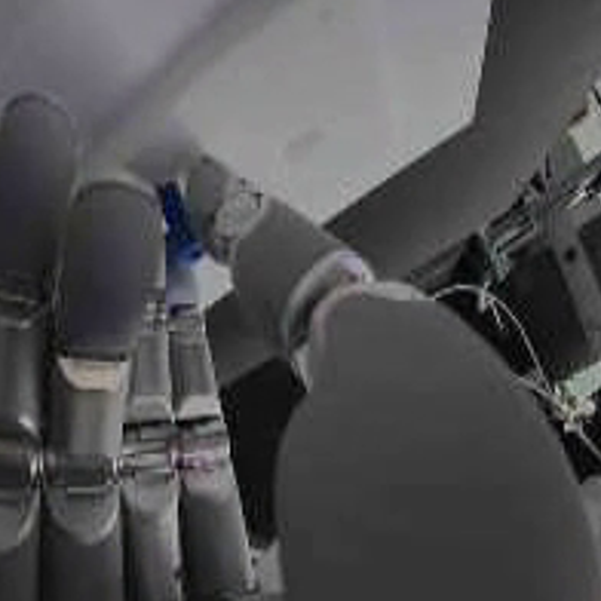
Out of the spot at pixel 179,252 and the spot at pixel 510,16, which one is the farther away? the spot at pixel 510,16
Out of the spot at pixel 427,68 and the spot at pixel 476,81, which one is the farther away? the spot at pixel 476,81
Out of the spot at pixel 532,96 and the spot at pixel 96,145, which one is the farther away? the spot at pixel 532,96
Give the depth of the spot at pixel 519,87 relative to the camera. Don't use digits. two hundred eighteen millimetres
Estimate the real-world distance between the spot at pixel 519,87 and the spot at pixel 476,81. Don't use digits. sixty-two millimetres
